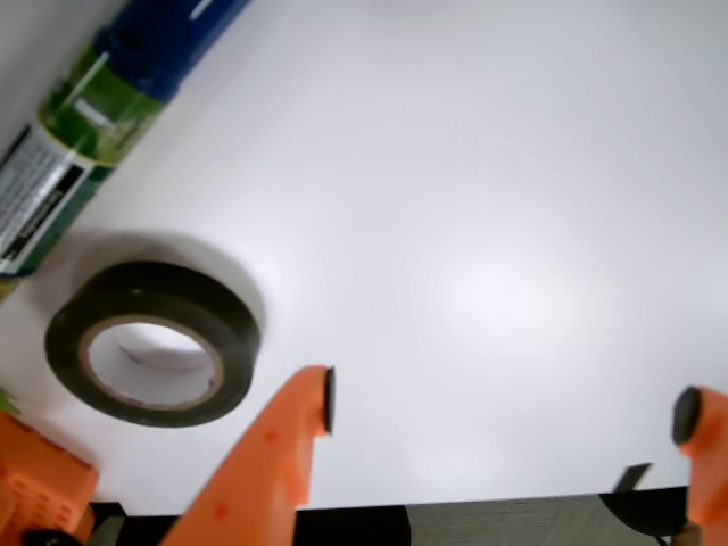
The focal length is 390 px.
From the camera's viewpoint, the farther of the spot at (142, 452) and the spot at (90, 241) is the spot at (142, 452).
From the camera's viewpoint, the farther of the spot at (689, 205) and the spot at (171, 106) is the spot at (689, 205).
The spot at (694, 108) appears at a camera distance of 11.6 centimeters.
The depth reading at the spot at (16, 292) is 12.7 centimeters.
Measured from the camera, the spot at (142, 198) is 11.4 centimeters away.
